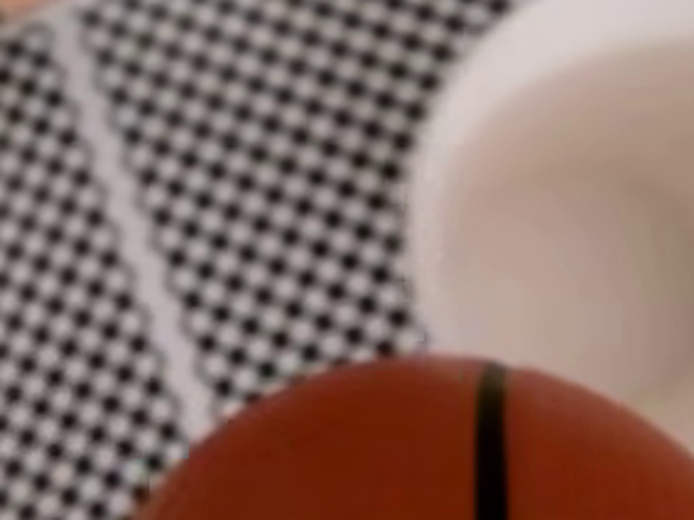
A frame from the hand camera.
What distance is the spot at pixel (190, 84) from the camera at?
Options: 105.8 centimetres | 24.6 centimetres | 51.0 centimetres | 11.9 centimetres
24.6 centimetres
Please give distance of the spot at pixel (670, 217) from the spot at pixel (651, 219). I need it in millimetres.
4 millimetres
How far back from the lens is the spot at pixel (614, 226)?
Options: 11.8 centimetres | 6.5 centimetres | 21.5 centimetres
21.5 centimetres
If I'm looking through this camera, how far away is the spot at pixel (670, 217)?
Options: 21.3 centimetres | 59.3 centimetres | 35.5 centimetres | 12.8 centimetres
21.3 centimetres
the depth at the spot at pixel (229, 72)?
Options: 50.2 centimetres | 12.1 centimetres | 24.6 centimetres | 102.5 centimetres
24.6 centimetres
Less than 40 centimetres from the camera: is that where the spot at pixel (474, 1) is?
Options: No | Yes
Yes
